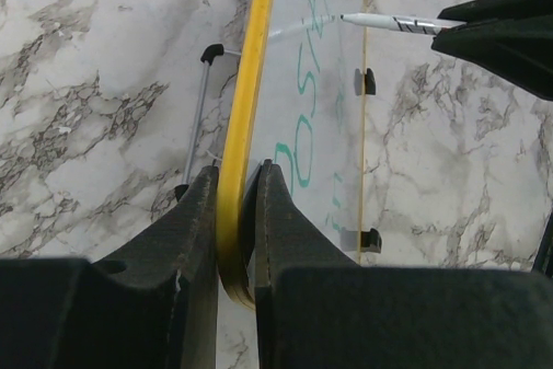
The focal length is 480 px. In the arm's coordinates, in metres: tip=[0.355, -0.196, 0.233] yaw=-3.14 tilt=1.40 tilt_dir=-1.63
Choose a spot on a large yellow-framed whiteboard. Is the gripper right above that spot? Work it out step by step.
Large yellow-framed whiteboard: pixel (298, 102)
Where the gripper would land: (240, 175)
Error right in the picture: about 0.030 m
Error up in the picture: about 0.043 m
Picture right, in the arm's axes = (cos(yaw), sin(yaw)) = (cos(-3.14), sin(-3.14)) = (-1.000, -0.002)
Picture up, in the arm's axes = (-sin(yaw), cos(yaw)) = (0.002, -1.000)
Move = error right * picture right + error up * picture up = 0.030 * (-1.000, -0.002) + 0.043 * (0.002, -1.000) = (-0.030, -0.043) m
Goal = tip + move = (0.355, -0.196) + (-0.030, -0.043) = (0.325, -0.239) m
Distance to move = sqrt((-0.030)^2 + (-0.043)^2) = 0.052 m
Lined up (within 0.02 m)? 0.052 >= 0.02, so no
